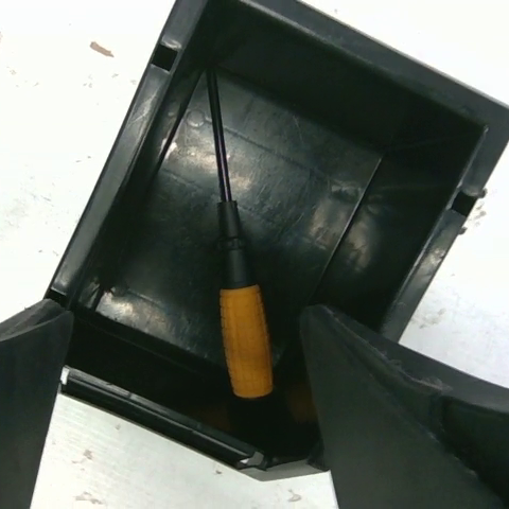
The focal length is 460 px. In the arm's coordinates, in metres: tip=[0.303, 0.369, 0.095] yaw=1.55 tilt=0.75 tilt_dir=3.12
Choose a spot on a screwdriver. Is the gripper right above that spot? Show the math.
Screwdriver: at (244, 326)
Spot straight below the gripper: (186, 269)
Error right in the picture ≈ 0.026 m
Error up in the picture ≈ -0.023 m
Picture right, in the arm's axes = (cos(yaw), sin(yaw)) = (cos(1.55), sin(1.55)) = (0.021, 1.000)
Picture up, in the arm's axes = (-sin(yaw), cos(yaw)) = (-1.000, 0.021)
Move = error right · picture right + error up · picture up = 0.026 · (0.021, 1.000) + (-0.023) · (-1.000, 0.021) = (0.024, 0.026) m
New position = tip + move = (0.303, 0.369) + (0.024, 0.026) = (0.327, 0.395) m
Length of the move = √(0.024² + 0.026²) = 0.035 m
Lined up (within 0.02 m)? 0.035 ≥ 0.02, so no
